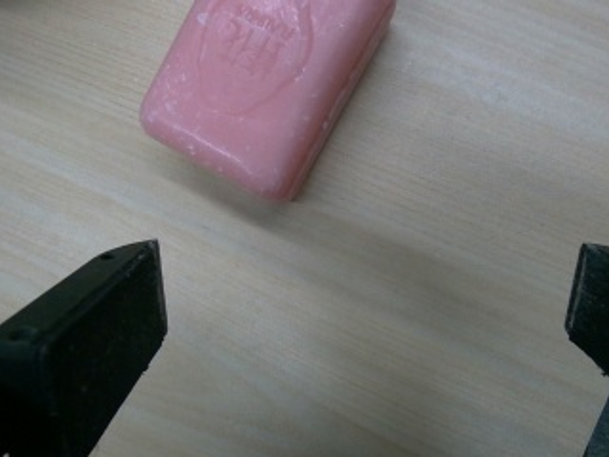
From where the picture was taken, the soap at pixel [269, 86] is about 11.9 centimetres away.
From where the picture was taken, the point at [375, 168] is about 14.2 centimetres away.
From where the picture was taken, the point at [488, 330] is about 13.5 centimetres away.
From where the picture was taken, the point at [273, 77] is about 11.9 centimetres away.
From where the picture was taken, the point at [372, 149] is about 14.3 centimetres away.
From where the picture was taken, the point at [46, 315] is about 6.3 centimetres away.
